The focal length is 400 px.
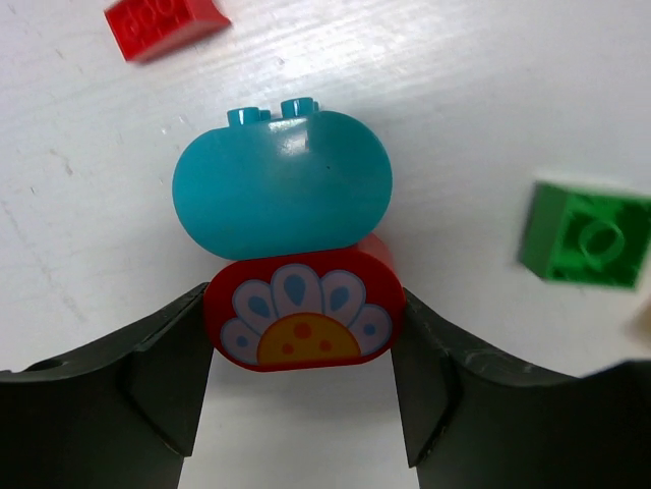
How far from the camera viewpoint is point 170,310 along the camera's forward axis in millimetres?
113

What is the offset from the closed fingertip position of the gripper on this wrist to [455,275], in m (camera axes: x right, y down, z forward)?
(0.059, -0.006, 0.007)

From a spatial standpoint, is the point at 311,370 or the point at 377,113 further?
the point at 311,370

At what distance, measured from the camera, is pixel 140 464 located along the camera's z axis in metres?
0.085

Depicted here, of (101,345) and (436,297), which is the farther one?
(436,297)

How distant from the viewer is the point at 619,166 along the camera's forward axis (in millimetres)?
141

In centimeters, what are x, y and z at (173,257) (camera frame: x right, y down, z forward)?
(-5.8, 0.4, 15.9)

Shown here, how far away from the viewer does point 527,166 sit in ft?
0.468

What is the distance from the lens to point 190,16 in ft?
0.384

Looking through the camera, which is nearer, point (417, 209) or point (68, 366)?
point (68, 366)

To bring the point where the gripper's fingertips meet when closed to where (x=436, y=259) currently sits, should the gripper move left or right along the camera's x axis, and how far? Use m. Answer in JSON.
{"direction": "right", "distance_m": 0.052}

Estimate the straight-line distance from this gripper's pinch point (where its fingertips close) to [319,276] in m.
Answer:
0.032

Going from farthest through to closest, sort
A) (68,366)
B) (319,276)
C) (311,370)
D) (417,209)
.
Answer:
1. (311,370)
2. (417,209)
3. (319,276)
4. (68,366)

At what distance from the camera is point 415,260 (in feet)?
0.510

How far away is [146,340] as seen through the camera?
0.091 meters

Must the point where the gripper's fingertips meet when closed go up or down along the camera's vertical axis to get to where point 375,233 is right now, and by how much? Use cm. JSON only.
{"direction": "up", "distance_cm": 2.2}

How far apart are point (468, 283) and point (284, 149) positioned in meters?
0.094

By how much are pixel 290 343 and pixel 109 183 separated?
9.3 centimetres

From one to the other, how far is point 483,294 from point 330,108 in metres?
0.093

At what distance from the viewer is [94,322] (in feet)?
0.558

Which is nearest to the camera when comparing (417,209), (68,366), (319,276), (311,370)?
(68,366)

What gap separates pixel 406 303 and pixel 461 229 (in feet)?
0.154

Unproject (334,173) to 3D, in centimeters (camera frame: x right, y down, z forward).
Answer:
(0.4, -2.0, 10.9)

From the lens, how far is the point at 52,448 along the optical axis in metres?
0.060

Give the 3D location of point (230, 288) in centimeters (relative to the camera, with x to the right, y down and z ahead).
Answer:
(-2.7, 1.2, 12.2)
